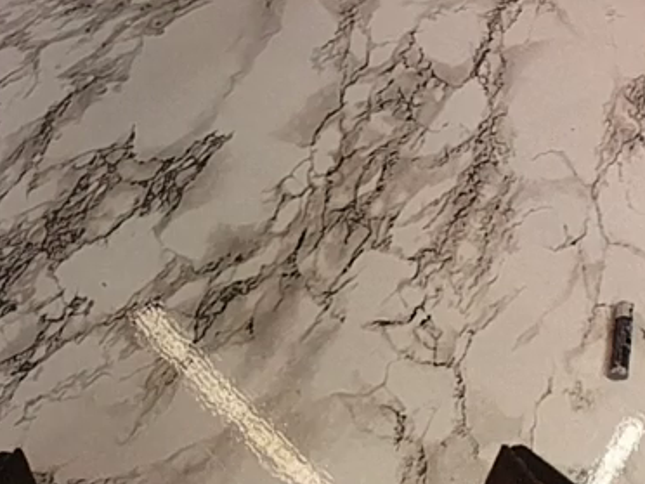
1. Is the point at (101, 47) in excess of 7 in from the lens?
Yes
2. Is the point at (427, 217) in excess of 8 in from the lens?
Yes
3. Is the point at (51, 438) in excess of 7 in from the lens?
Yes
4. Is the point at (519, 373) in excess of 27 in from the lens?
No
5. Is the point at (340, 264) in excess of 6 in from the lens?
Yes
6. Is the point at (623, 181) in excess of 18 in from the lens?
No
